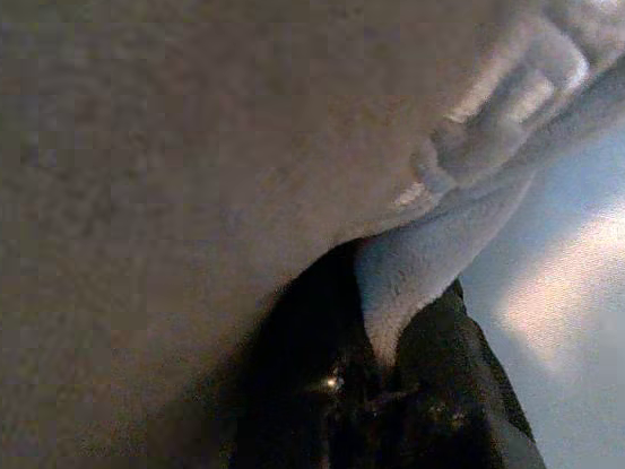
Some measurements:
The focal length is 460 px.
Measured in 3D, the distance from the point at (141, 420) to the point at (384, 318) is 0.037 meters.
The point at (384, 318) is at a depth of 0.064 meters.
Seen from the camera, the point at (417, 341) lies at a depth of 0.063 meters.
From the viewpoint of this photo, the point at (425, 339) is 0.063 meters away.
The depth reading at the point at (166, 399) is 0.066 meters.
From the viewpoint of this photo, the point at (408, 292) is 0.065 meters away.
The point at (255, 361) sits 0.067 meters from the camera.
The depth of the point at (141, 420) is 0.065 meters.
